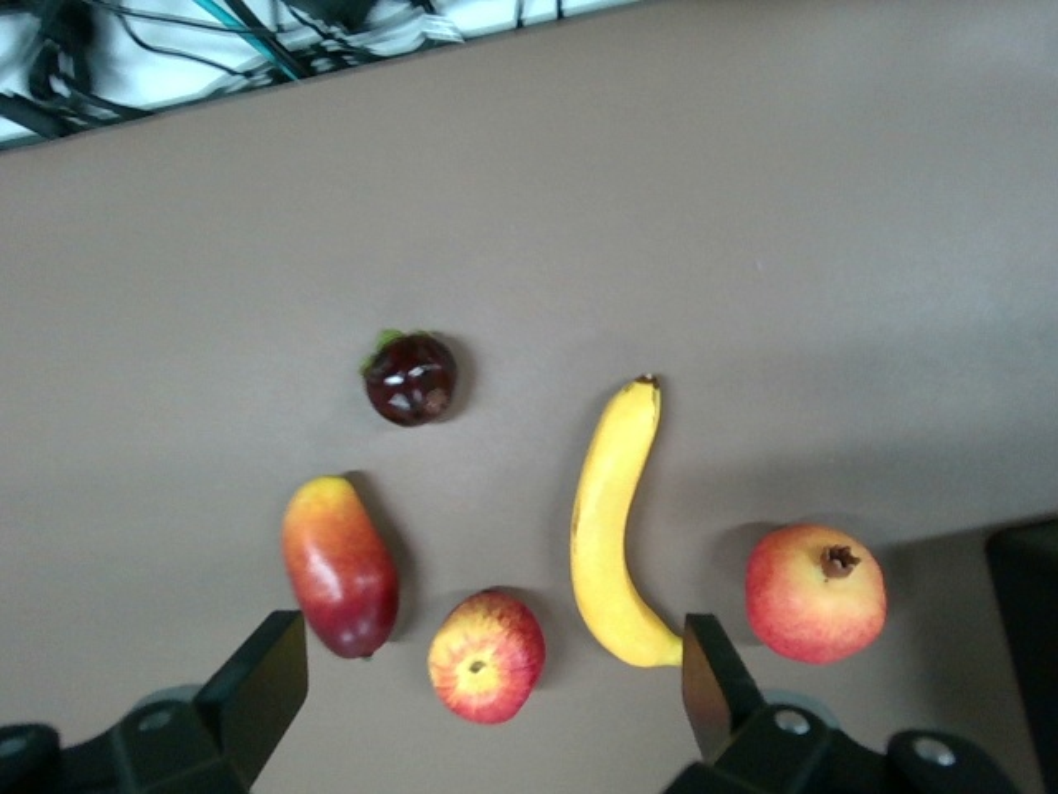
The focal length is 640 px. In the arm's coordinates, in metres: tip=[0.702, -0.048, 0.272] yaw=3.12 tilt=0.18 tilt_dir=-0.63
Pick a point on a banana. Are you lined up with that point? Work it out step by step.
Banana: pixel (615, 523)
Spot straight below the gripper: (575, 508)
Gap right in the image: about 0.025 m
Gap up in the image: about -0.009 m
Image right, in the arm's axes = (cos(yaw), sin(yaw)) = (cos(3.12), sin(3.12)) = (-1.000, 0.022)
Image up, in the arm's axes = (-sin(yaw), cos(yaw)) = (-0.022, -1.000)
Move = gap right * image right + gap up * image up = 0.025 * (-1.000, 0.022) + (-0.009) * (-0.022, -1.000) = (-0.025, 0.010) m
Goal = tip + move = (0.702, -0.048) + (-0.025, 0.010) = (0.677, -0.038) m
Distance to move = sqrt((-0.025)^2 + 0.010^2) = 0.027 m
Lined up (within 0.02 m)? 0.027 >= 0.02, so no
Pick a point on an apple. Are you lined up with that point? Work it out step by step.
Apple: pixel (486, 655)
Spot straight below the gripper: (575, 508)
Gap right in the image: about -0.052 m
Gap up in the image: about -0.085 m
Image right, in the arm's axes = (cos(yaw), sin(yaw)) = (cos(3.12), sin(3.12)) = (-1.000, 0.022)
Image up, in the arm's axes = (-sin(yaw), cos(yaw)) = (-0.022, -1.000)
Move = gap right * image right + gap up * image up = -0.052 * (-1.000, 0.022) + (-0.085) * (-0.022, -1.000) = (0.054, 0.084) m
Goal = tip + move = (0.702, -0.048) + (0.054, 0.084) = (0.756, 0.036) m
Distance to move = sqrt(0.054^2 + 0.084^2) = 0.100 m
Lined up (within 0.02 m)? 0.100 >= 0.02, so no
